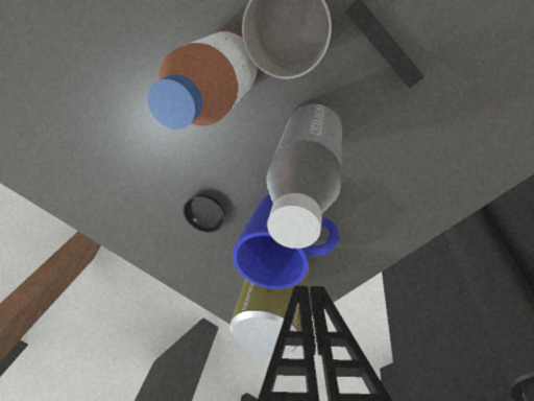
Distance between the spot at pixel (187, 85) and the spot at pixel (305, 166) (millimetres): 85
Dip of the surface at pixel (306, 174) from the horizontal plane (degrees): 69
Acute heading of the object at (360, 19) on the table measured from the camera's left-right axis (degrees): 42
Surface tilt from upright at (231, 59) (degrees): 0
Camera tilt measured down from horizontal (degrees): 55
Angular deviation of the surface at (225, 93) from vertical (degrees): 29
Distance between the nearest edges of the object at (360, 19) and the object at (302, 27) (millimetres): 13
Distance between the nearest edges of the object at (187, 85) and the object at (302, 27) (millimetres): 4
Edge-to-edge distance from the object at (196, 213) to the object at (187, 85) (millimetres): 120
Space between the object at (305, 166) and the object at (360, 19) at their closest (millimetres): 56
